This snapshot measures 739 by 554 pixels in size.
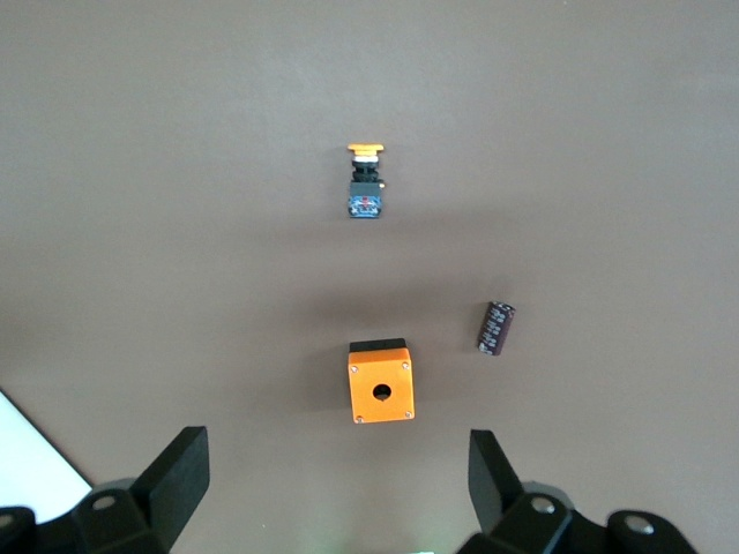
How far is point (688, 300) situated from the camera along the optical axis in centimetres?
56.6

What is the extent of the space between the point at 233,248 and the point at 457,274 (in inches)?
10.63

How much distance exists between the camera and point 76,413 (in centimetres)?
58.2

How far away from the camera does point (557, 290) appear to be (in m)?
0.556

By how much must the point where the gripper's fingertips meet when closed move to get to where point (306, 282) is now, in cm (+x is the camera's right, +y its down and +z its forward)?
(-6.9, -5.6, 37.9)

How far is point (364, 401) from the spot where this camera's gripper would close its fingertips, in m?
0.368

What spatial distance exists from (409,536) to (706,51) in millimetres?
722

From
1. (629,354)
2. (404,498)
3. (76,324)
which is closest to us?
(76,324)

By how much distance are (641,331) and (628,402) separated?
0.103m

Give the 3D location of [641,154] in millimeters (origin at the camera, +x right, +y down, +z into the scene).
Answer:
(312, -145, 513)

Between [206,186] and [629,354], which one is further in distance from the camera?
[629,354]

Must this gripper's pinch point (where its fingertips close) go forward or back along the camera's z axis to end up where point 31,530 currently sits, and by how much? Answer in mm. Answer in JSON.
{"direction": "back", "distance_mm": 63}

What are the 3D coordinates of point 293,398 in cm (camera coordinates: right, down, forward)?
(-10.3, 15.7, 58.6)

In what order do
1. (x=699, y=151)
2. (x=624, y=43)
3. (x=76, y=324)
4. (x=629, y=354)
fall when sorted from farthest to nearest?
1. (x=629, y=354)
2. (x=76, y=324)
3. (x=699, y=151)
4. (x=624, y=43)

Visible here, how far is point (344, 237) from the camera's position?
0.529 metres

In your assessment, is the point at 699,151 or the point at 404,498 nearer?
the point at 699,151

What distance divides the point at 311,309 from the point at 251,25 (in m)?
0.320

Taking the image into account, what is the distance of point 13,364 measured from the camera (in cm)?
56.0

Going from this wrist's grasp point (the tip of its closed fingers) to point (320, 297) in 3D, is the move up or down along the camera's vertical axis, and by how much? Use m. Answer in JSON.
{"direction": "up", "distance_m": 0.037}

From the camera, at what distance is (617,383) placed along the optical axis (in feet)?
1.953

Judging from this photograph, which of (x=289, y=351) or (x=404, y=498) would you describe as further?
(x=404, y=498)

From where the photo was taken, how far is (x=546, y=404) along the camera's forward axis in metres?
0.601

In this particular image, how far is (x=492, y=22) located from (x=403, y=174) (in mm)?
183

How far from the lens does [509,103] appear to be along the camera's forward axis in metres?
0.493

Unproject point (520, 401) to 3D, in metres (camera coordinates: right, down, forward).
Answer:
(0.198, 0.164, 0.598)

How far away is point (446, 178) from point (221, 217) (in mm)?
264

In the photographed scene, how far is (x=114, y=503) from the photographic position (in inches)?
4.16
